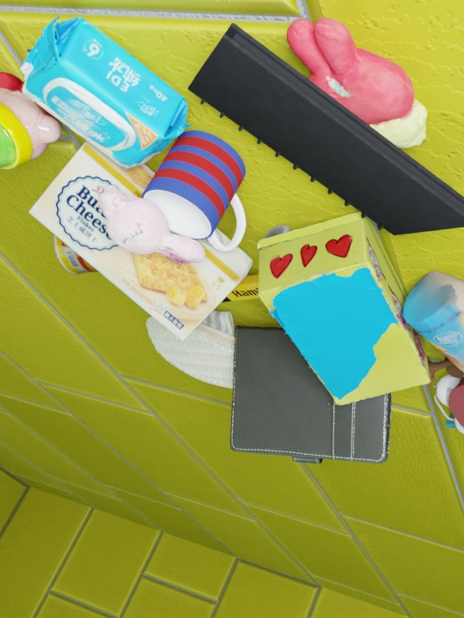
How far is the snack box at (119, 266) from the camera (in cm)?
82.7
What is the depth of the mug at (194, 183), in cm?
77.7
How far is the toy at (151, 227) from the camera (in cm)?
74.6
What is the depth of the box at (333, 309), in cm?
83.5
